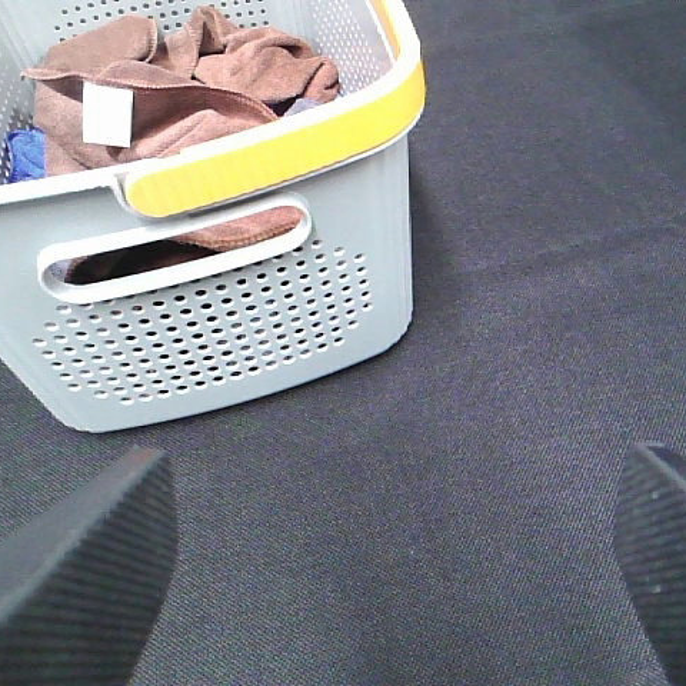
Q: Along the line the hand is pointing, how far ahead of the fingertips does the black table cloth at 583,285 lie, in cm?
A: 34.7 centimeters
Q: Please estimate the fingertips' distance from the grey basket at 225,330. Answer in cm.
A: 26.7 centimeters
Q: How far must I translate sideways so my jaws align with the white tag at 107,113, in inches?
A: 6.4 inches to the left
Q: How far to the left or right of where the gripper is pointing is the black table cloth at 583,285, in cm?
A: 13.2 centimeters to the right
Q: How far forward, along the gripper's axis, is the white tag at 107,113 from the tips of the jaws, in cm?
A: 32.8 centimeters
